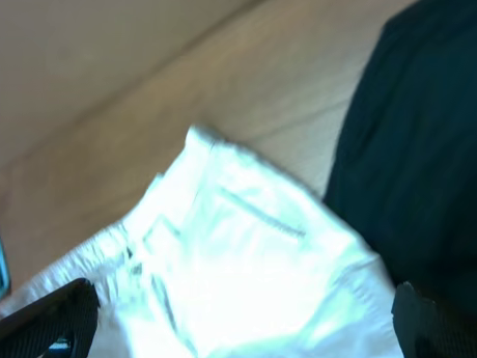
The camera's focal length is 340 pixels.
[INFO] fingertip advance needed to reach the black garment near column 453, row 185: 21 cm
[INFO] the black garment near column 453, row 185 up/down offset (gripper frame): Down: 7 cm
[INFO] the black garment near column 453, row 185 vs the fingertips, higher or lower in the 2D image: Higher
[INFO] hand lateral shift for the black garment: Right: 19 cm
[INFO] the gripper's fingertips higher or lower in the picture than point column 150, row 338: Higher
